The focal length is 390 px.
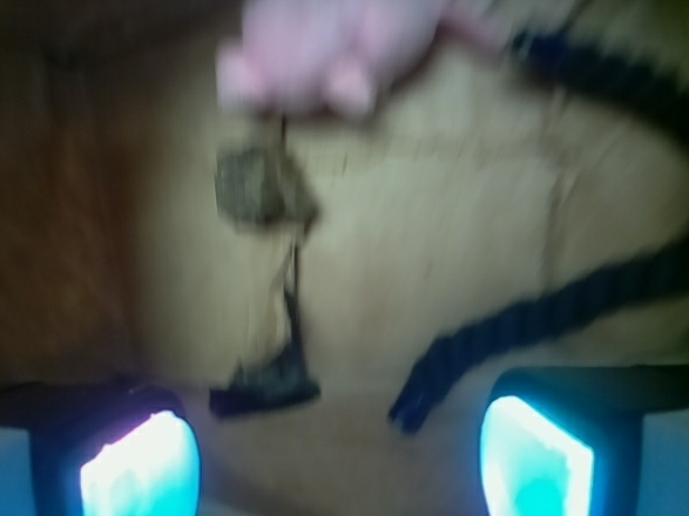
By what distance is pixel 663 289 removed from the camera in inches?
5.51

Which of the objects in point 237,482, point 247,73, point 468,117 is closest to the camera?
point 247,73

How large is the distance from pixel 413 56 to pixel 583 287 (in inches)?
4.01

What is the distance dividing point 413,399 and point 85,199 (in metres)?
0.167

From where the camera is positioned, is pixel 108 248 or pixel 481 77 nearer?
pixel 481 77

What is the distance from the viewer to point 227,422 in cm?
17.6

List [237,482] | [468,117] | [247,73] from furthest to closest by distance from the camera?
[237,482], [468,117], [247,73]

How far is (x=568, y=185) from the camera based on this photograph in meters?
0.145

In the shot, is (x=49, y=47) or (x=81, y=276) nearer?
(x=49, y=47)

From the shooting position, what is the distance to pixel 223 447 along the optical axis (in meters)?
0.178

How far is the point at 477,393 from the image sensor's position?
0.517 feet

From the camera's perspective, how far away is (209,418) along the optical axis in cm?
17.7

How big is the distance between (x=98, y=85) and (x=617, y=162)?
216 mm

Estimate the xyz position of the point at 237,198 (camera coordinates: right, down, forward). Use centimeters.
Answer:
(-3.7, -2.1, 13.4)

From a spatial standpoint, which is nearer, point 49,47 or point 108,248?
point 49,47

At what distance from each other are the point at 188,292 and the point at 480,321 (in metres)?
0.125

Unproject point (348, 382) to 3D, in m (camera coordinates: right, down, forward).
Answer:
(0.002, 0.054, 0.165)

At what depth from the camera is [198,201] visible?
0.165 meters

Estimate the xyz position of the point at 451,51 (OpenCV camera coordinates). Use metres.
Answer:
(0.040, -0.077, 0.146)

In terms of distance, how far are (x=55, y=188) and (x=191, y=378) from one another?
0.104 m

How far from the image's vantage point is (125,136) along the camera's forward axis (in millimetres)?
167

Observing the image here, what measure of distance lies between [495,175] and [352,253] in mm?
62

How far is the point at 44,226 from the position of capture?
0.149m
